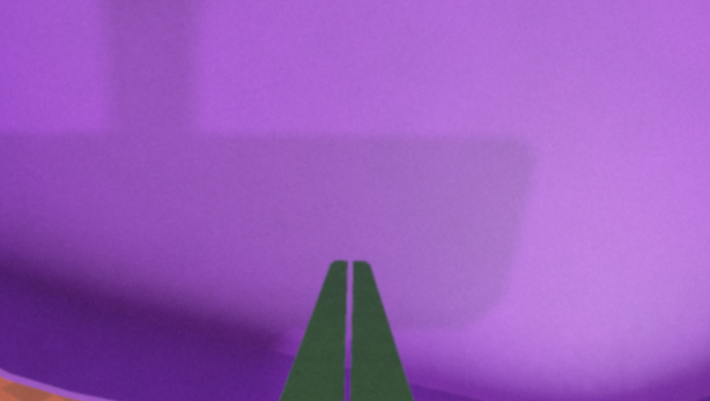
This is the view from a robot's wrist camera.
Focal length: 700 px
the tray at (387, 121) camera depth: 5.7 inches
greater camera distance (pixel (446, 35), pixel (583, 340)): Pixel (583, 340)
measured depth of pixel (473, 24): 5.2 inches
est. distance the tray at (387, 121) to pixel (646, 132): 2.1 inches
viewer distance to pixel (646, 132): 5.8 inches
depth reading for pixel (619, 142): 5.9 inches
